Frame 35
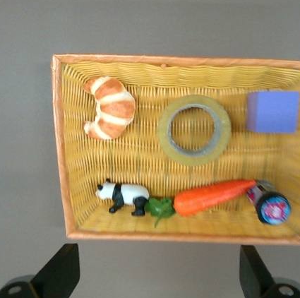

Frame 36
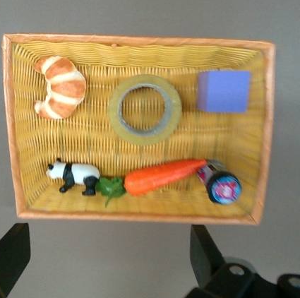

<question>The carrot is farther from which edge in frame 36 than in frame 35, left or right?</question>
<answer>Right</answer>
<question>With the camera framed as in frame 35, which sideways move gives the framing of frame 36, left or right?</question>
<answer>Right</answer>
